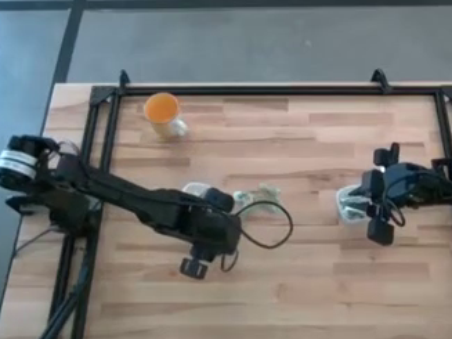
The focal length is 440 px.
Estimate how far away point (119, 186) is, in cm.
72.1
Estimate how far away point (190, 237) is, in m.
0.79
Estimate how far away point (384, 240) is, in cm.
83.0
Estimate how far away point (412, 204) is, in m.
0.81
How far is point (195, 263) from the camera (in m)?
0.91
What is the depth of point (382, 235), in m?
0.82
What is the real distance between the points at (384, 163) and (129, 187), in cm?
48.6
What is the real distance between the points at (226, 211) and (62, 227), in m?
0.34
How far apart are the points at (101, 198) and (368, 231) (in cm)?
48.1
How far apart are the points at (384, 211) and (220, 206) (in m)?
0.34
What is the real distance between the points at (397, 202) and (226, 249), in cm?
34.5
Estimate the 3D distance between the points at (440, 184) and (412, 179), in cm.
5.9
